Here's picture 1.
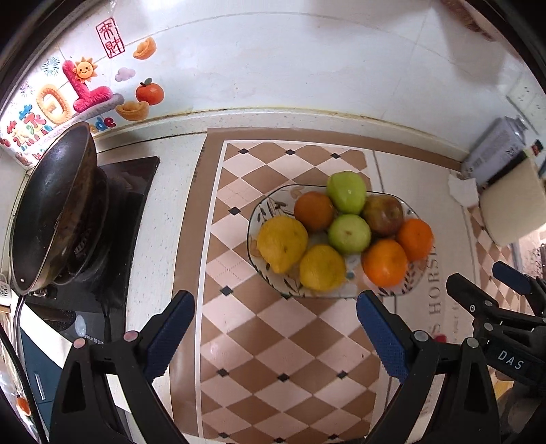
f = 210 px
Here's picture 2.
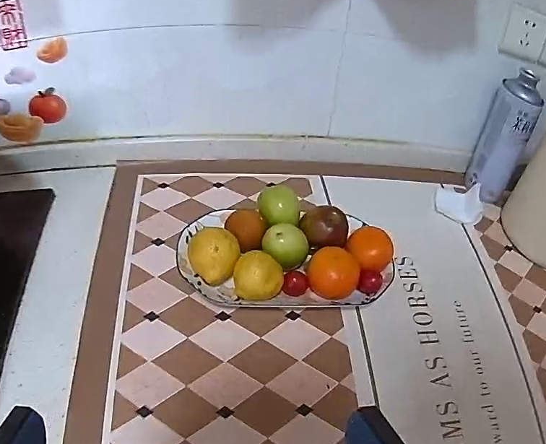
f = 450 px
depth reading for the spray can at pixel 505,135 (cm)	65
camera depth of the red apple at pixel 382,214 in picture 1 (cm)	25
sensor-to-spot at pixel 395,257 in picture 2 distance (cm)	61
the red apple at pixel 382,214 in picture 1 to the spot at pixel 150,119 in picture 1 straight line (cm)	46
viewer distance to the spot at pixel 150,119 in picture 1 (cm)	33
